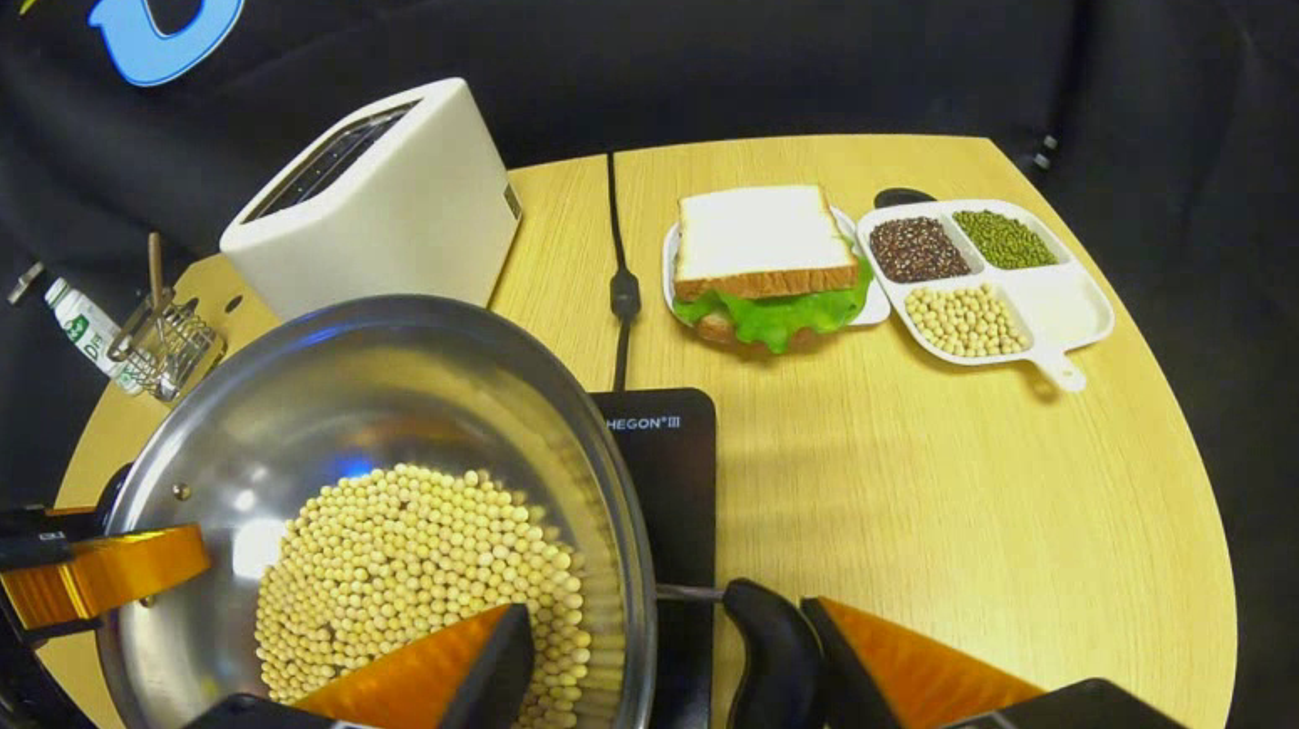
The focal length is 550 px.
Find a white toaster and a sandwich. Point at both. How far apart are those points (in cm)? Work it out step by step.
White toaster: pixel (384, 218), depth ≈ 26.0 cm
Sandwich: pixel (771, 277), depth ≈ 28.4 cm
Difference across the image ≈ 21.4 cm
Depth difference = 28.4 − 26.0 = 2.4 cm
Total distance = √(difference across the image² + depth difference²) = √(21.4² + 2.4²) = 21.5 cm
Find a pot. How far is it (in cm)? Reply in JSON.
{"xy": [393, 381], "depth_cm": 21.6}
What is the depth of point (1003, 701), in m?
0.07
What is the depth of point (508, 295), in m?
0.40
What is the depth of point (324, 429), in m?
0.23
